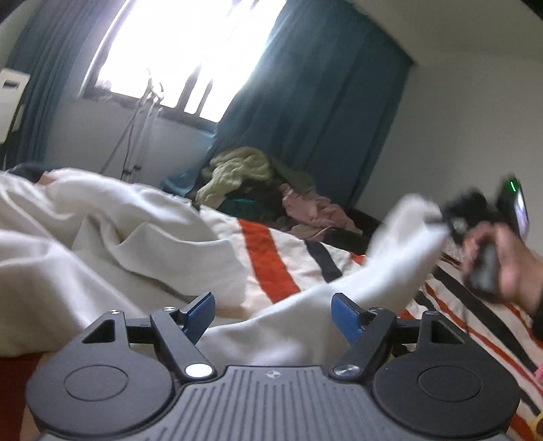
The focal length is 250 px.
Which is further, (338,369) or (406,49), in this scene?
(406,49)

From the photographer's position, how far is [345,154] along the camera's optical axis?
205.8cm

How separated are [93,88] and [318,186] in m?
1.955

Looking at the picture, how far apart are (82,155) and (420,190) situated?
97.50 inches

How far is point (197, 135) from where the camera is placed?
5.130 ft

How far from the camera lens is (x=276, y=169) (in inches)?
65.54

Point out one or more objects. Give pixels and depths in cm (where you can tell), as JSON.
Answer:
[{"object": "striped bed cover", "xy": [271, 258], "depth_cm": 60.2}, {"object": "teal curtain", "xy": [305, 101], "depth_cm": 172.2}, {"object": "white garment", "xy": [390, 244]}, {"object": "rumpled cream blanket", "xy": [101, 220]}]

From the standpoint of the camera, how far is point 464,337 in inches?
2.72

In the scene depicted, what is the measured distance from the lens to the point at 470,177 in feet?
4.369

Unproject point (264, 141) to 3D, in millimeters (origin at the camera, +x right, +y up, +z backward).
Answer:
(-74, 692, -1732)

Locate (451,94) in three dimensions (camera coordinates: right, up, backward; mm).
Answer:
(1498, 1205, -1487)

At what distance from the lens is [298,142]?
6.064 feet

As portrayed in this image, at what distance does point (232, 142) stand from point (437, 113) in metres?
1.702

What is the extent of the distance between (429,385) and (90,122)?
74.57 inches

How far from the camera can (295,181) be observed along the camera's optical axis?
1661mm

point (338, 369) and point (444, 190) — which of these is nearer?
point (338, 369)

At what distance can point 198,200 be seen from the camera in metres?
1.369

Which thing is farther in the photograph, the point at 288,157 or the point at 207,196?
the point at 288,157
